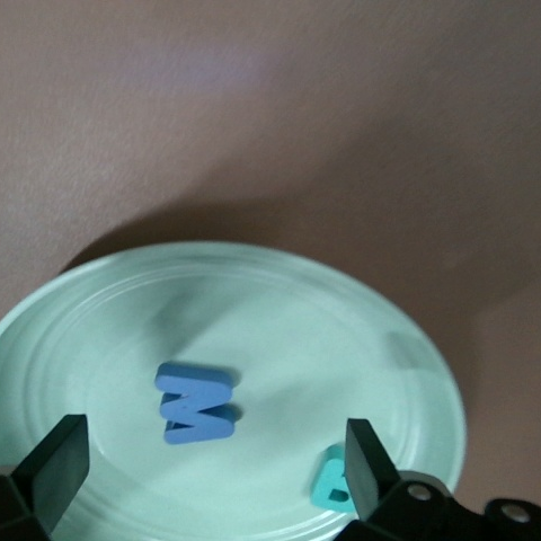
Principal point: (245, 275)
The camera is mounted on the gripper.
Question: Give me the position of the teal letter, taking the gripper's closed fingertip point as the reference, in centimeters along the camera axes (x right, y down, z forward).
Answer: (5.1, 3.3, 3.7)

